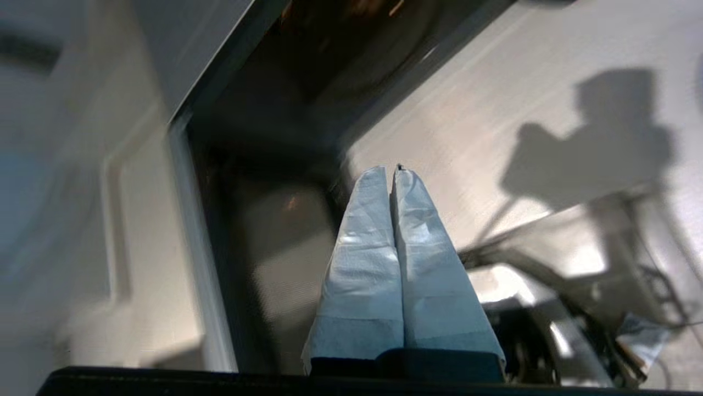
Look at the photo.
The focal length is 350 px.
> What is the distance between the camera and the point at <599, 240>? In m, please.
Roughly 0.368 m from the viewpoint.
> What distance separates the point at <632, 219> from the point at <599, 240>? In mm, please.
The distance is about 35 mm.
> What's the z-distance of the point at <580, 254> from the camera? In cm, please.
37.8 cm, roughly.
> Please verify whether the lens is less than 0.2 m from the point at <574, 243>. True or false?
false
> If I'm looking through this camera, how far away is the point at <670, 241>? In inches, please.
Depth: 13.1 in.
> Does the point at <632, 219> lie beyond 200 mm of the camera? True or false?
true
